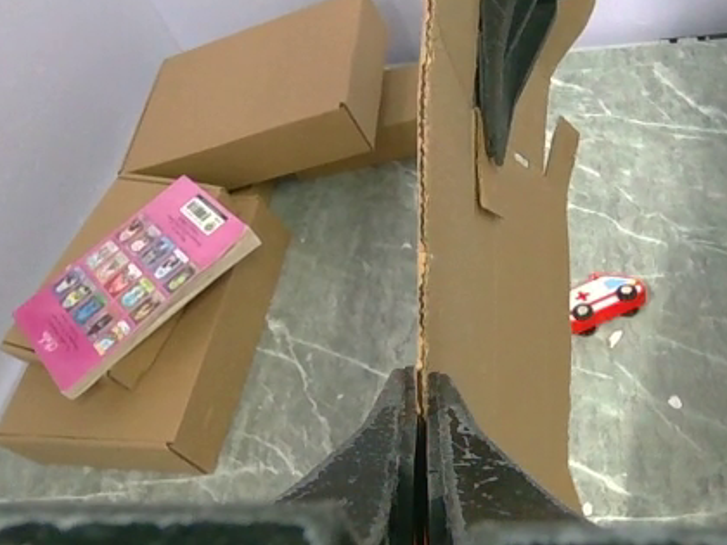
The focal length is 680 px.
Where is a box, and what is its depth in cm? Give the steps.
Position in the image: (262, 104)
Opposite edges: (134, 140), (383, 65)
Apparent size = sqrt((383 - 134)^2 + (140 - 65)^2) = 260 px
Physical size: about 27.1 cm
Depth = focal length * physical size / apparent size = 680 * 27.1 / 260 = 70.9 cm
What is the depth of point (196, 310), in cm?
59.5
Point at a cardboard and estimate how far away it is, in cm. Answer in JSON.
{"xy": [395, 139], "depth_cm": 70.6}
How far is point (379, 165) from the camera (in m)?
0.733
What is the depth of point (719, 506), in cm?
46.7
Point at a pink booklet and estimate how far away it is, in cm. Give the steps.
Position in the image: (96, 312)
Opposite edges: (39, 359), (222, 205)
Apparent size = sqrt((222 - 39)^2 + (359 - 205)^2) = 239 px
Physical size: about 19.8 cm
Depth = focal length * physical size / apparent size = 680 * 19.8 / 239 = 56.3 cm
